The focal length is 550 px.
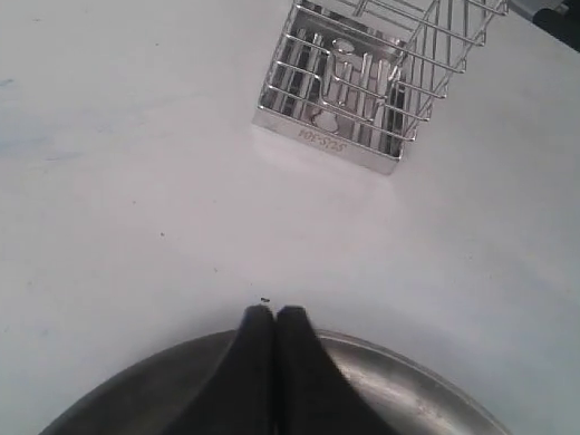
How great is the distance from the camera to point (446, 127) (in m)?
0.417

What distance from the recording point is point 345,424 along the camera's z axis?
75 mm

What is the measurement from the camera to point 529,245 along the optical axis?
14.14 inches

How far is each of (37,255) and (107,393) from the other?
0.076 m

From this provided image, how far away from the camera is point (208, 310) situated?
0.255 m

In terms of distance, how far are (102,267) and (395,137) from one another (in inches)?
8.21

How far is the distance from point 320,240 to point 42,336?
14.8 centimetres

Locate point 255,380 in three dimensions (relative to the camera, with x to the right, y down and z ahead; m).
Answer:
(-0.005, 0.025, 0.086)

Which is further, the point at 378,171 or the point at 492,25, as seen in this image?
the point at 492,25

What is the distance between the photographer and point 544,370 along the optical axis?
298 mm

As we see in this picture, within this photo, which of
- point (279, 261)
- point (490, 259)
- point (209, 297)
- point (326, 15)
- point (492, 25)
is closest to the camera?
point (209, 297)

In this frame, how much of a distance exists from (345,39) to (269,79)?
0.394 feet

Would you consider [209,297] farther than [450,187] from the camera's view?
No

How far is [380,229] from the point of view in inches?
12.83

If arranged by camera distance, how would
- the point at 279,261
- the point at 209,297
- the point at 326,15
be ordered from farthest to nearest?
the point at 326,15
the point at 279,261
the point at 209,297

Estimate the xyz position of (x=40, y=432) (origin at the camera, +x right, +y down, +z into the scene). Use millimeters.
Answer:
(-91, 78, 202)

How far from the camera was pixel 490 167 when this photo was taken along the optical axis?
0.401 m

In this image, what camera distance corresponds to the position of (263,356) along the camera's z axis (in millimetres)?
93

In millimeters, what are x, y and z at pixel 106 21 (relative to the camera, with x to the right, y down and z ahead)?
(-123, -132, 363)

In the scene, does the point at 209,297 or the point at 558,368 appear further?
the point at 558,368

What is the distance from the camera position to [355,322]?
27.8 centimetres

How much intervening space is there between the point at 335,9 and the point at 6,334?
1.177 ft

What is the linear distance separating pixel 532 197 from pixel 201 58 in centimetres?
25.0
